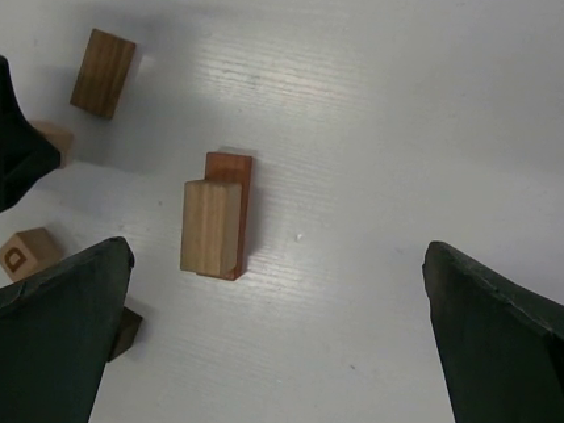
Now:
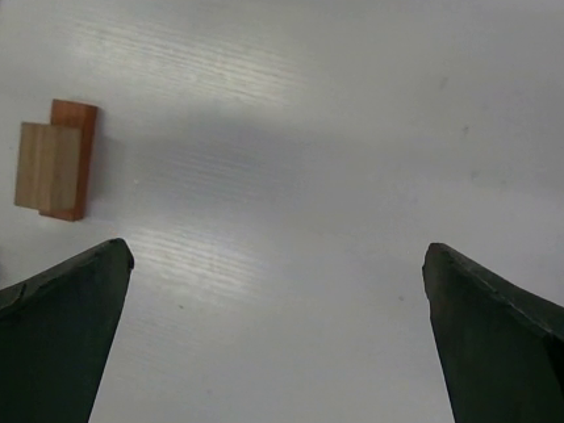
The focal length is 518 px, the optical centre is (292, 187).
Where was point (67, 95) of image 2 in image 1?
[219, 146]
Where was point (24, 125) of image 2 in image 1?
[188, 185]
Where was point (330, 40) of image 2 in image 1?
[517, 74]
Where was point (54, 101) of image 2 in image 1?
[208, 155]
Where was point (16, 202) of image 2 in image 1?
[182, 267]
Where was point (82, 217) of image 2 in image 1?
[240, 274]
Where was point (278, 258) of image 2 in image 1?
hidden
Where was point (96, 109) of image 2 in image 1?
[251, 160]
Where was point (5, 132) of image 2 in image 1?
[153, 186]
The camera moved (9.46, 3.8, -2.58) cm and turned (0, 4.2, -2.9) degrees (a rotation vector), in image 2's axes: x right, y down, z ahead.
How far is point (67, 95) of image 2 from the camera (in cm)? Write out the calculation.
Match in image 1: (219, 146)
Lens distortion: small
Without the rotation = (219, 146) rotated by (0, -4.2, 2.9) degrees = (182, 141)
Disparity in x = 182 - 67 = 115 px
Pixels from centre = 182 - 292 = -110 px
Depth = (focal length * move right - pixels from centre * move ahead) / disparity = (518 * 9.46 - (-110) * (-2.58)) / 115 = (4900.28 - 283.8) / 115 = 4616.48 / 115 = 40.1 cm
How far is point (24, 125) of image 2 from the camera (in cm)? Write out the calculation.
Match in image 1: (188, 185)
Lens distortion: small
Without the rotation = (188, 185) rotated by (0, -4.2, 2.9) degrees = (148, 179)
Disparity in x = 148 - 24 = 124 px
Pixels from centre = 148 - 292 = -144 px
Depth = (focal length * move right - pixels from centre * move ahead) / disparity = (518 * 9.46 - (-144) * (-2.58)) / 124 = (4900.28 - 371.52) / 124 = 4528.76 / 124 = 36.5 cm
